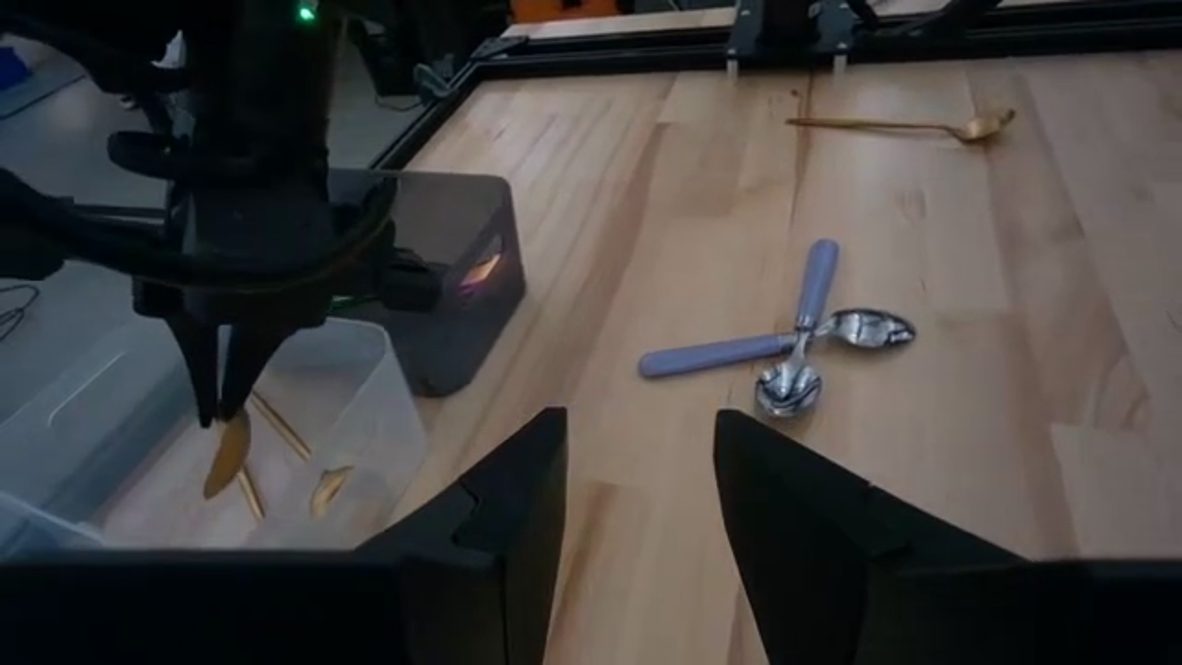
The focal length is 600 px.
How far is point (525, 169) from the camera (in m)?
0.567
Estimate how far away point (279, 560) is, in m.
0.036
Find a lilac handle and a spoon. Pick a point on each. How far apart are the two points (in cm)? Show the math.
Lilac handle: at (675, 361), depth ≈ 36.6 cm
Spoon: at (983, 128), depth ≈ 47.0 cm
Difference in the image plane ≈ 31.6 cm
Depth difference = 47.0 − 36.6 = 10.4 cm
Total distance = √(difference in the image plane² + depth difference²) = √(31.6² + 10.4²) = 33.3 cm
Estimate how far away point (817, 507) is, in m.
0.069
